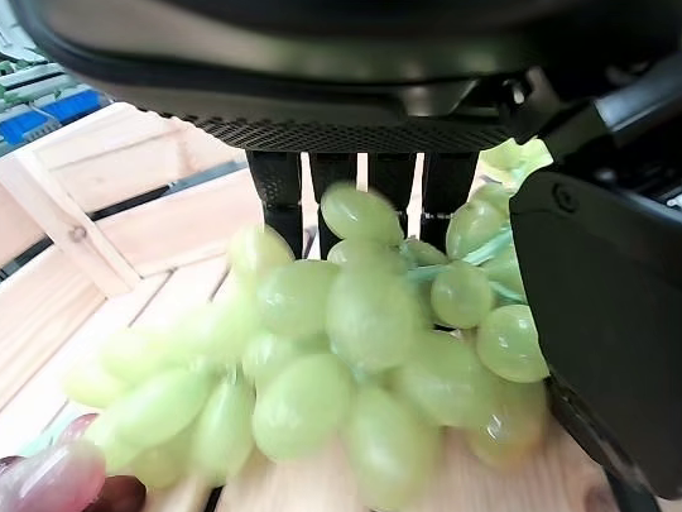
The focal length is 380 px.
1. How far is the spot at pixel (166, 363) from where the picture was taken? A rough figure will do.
14 cm.
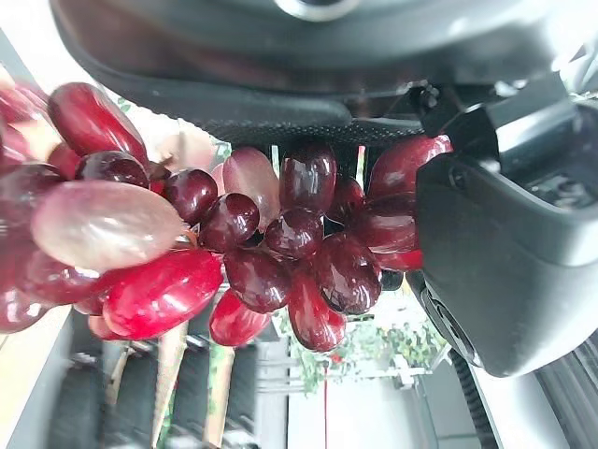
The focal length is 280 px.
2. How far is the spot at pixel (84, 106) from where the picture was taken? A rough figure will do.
9 cm.
